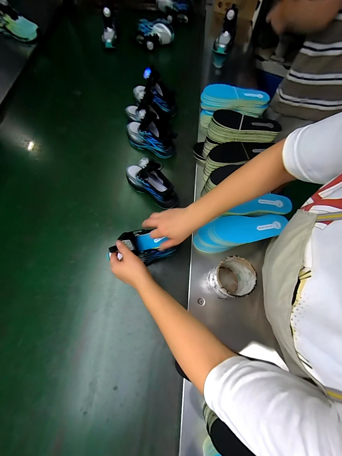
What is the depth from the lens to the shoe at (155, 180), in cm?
55.7
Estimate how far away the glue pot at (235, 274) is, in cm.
43.0
